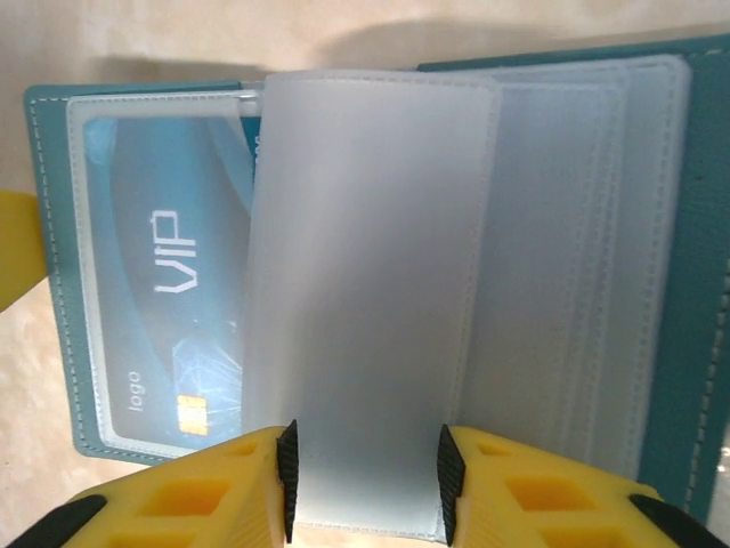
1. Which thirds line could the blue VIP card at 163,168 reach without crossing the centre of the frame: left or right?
Left.
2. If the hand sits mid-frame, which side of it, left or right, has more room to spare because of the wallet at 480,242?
Left.
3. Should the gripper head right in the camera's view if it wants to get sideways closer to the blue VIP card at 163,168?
No.
